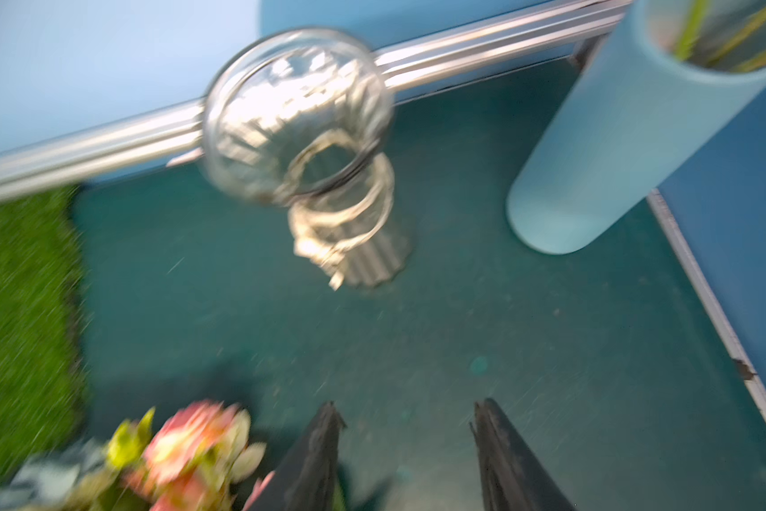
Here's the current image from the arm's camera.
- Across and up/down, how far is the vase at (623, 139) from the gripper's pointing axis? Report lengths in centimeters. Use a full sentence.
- In the gripper frame, pointing the fingers straight at the vase at (623, 139) calls for a shift of 12.3cm to the right and 6.5cm up.
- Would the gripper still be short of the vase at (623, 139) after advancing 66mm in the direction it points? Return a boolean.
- true
